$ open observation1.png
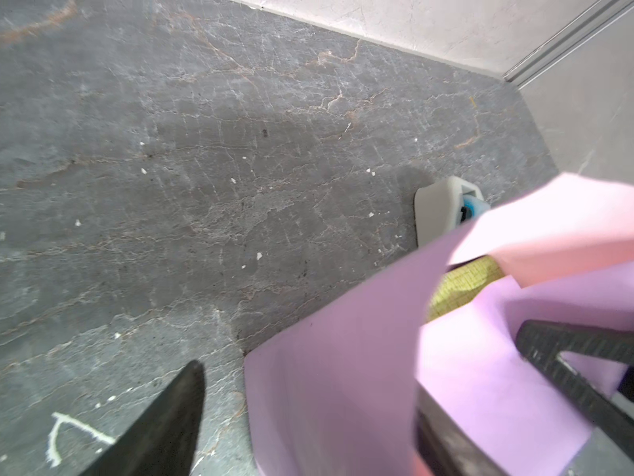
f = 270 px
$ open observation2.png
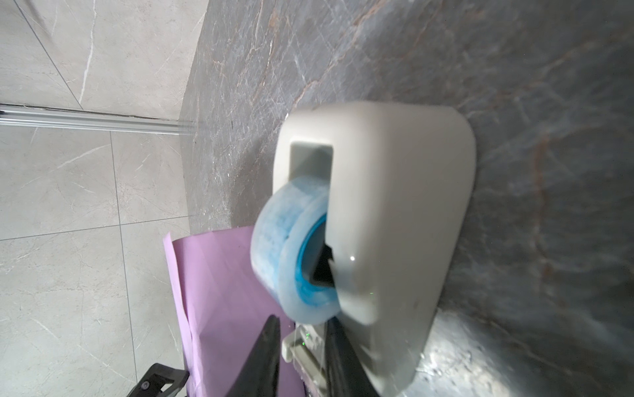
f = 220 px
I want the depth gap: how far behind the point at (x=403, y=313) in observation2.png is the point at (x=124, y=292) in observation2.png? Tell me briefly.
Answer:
Close to 576 mm.
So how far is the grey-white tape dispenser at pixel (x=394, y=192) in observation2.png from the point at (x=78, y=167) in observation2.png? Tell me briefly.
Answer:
Roughly 862 mm.
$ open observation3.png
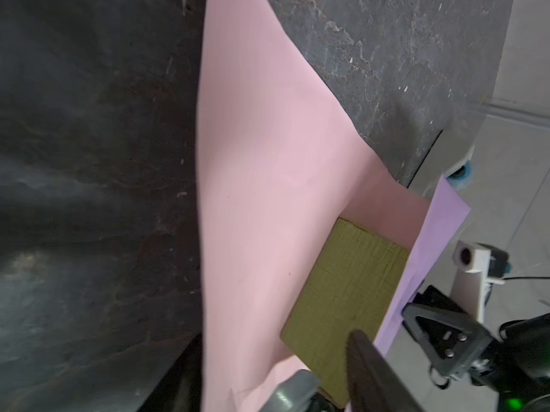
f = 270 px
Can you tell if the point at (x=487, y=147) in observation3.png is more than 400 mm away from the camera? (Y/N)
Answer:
Y
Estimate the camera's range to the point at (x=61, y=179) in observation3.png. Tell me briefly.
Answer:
Depth: 86 mm.
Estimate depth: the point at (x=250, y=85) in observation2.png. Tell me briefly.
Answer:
It's roughly 218 mm from the lens.
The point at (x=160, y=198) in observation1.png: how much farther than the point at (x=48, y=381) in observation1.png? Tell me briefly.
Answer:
That's about 56 mm.
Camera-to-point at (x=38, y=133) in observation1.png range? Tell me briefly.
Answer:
174 mm or so.
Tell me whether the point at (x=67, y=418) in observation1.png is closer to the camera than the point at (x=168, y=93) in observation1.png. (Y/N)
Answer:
Y
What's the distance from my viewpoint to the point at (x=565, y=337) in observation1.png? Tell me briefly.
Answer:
Maybe 131 mm.
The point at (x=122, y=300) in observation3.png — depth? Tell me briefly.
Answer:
Its depth is about 122 mm.
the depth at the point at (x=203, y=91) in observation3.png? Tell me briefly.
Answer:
Roughly 107 mm from the viewpoint.
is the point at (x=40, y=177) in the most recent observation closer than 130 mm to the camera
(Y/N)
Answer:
Y
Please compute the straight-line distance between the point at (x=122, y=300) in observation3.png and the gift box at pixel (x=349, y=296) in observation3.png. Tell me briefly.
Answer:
About 174 mm apart.
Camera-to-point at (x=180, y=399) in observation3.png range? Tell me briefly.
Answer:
Roughly 78 mm from the viewpoint.
